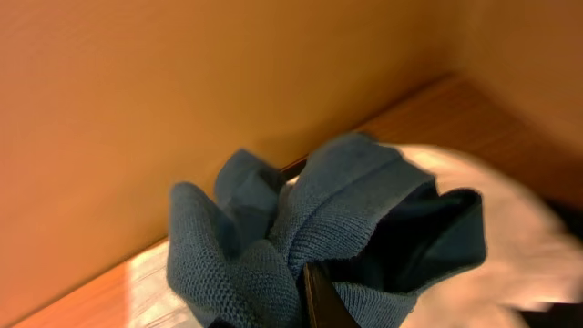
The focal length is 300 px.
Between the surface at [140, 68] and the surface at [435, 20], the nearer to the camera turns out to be the surface at [140, 68].
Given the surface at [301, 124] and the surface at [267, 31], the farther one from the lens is the surface at [301, 124].
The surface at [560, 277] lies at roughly 31 centimetres from the camera.
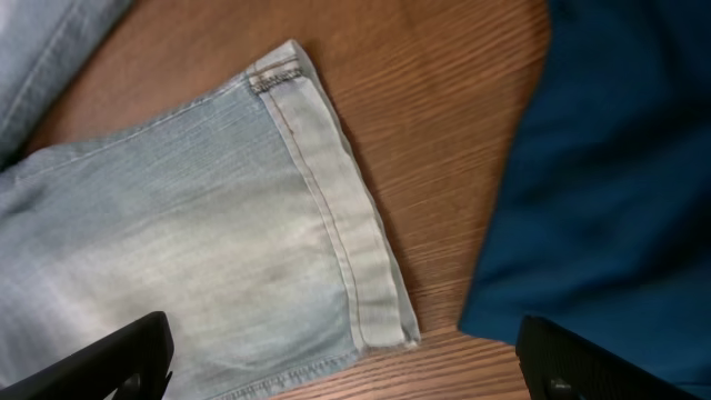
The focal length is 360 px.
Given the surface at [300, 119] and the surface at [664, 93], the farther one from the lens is the surface at [300, 119].
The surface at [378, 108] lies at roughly 21 centimetres from the camera.
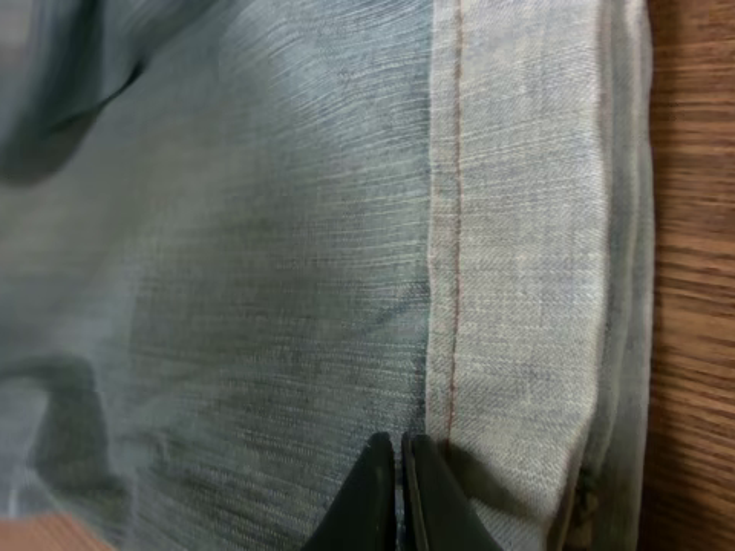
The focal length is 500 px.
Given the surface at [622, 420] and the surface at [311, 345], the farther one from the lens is the surface at [311, 345].
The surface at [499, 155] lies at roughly 10 centimetres from the camera.
